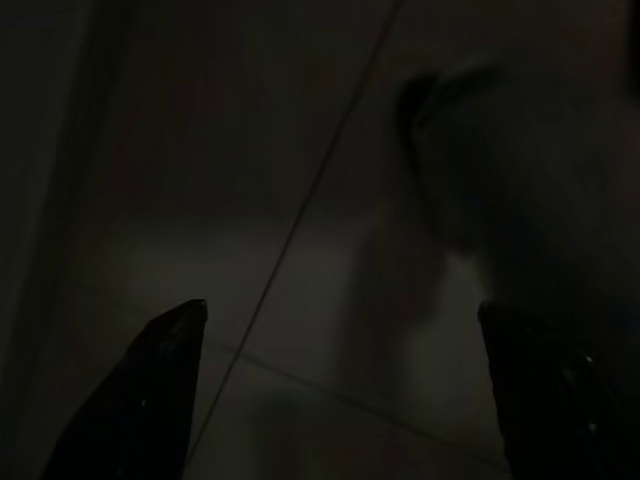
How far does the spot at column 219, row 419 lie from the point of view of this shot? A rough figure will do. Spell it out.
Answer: Seventy centimetres
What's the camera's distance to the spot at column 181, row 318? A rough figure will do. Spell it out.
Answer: Ten centimetres
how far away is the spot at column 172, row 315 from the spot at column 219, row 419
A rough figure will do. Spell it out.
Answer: Sixty-six centimetres
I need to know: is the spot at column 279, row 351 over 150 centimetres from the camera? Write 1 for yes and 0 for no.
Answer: 0
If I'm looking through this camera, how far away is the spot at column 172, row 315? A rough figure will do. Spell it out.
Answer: Ten centimetres
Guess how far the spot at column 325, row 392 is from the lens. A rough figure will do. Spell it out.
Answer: Sixty-eight centimetres
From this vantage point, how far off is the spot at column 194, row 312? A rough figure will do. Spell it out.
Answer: Ten centimetres
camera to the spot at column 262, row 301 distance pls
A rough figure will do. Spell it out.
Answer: Sixty-four centimetres
